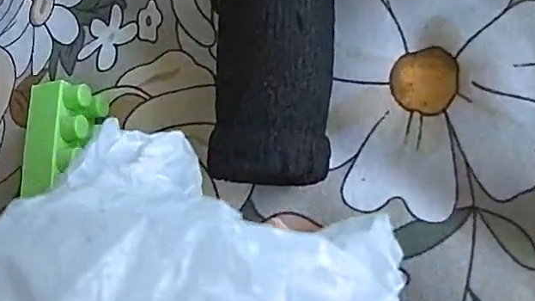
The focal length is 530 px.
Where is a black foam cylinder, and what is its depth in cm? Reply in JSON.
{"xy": [270, 30], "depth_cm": 13.0}
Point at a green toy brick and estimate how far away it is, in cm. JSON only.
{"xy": [60, 137], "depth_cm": 16.5}
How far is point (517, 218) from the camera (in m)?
0.121
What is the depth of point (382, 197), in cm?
13.9
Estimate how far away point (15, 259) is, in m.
0.077
